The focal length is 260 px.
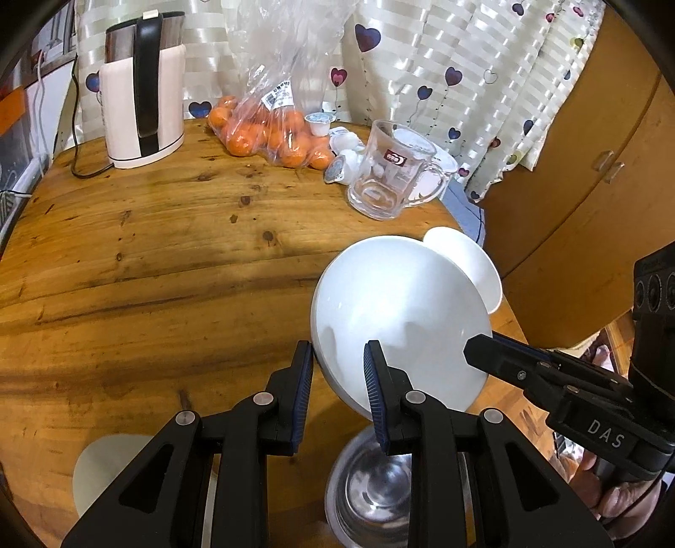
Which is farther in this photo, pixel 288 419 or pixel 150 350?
pixel 150 350

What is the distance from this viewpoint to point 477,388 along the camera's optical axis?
127 mm

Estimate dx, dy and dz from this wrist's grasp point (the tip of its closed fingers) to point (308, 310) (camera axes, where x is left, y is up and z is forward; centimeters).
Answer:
(2.5, 0.8, 11.2)

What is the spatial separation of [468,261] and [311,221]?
0.651ft

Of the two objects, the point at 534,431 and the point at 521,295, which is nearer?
the point at 534,431

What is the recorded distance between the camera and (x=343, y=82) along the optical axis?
1.557 ft

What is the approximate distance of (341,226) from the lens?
0.317 m

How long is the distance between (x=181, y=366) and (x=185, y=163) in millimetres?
294

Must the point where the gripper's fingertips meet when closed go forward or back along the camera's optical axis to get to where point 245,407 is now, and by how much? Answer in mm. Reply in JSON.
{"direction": "back", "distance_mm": 57}

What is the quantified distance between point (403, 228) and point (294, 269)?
6.99 inches

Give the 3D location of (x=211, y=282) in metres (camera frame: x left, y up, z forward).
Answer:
(0.117, 0.000, 0.227)

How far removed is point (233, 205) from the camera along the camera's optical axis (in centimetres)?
28.6

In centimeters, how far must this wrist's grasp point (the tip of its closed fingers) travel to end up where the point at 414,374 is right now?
5.9

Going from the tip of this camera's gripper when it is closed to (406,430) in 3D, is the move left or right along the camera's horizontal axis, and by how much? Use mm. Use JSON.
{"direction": "right", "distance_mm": 22}

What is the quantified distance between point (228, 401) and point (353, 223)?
250 millimetres

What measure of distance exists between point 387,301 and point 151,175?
35.6cm

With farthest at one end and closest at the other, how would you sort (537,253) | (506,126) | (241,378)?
(537,253) → (506,126) → (241,378)

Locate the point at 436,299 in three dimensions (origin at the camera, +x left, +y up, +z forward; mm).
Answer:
(-67, -11, 164)

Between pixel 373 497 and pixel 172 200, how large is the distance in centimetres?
38.2

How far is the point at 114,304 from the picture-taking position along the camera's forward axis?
0.180 meters

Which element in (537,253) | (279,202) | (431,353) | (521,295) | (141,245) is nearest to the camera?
(431,353)

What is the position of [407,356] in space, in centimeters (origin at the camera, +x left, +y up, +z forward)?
(-4.7, -4.8, 15.8)

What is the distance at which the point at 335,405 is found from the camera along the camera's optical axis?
0.201m

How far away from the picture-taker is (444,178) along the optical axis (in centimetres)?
28.5

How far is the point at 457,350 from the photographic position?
0.487ft

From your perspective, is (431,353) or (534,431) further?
(534,431)

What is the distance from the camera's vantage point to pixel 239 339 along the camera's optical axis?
208 mm
